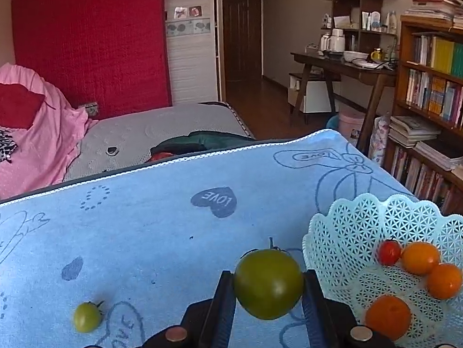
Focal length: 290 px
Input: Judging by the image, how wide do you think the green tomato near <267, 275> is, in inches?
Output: 1.1
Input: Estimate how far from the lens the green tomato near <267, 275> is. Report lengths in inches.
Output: 4.3
